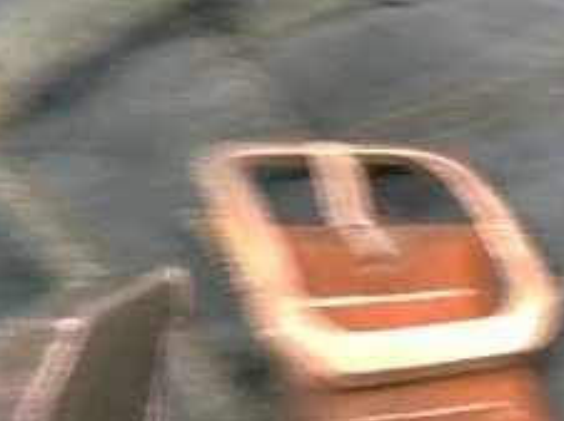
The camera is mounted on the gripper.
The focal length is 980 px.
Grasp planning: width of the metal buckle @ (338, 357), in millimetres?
My estimate is 45mm.
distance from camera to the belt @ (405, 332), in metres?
I'd say 0.134m.
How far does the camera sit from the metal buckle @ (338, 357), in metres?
Somewhere near 0.127m.
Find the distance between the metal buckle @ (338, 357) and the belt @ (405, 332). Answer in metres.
approx 0.011m
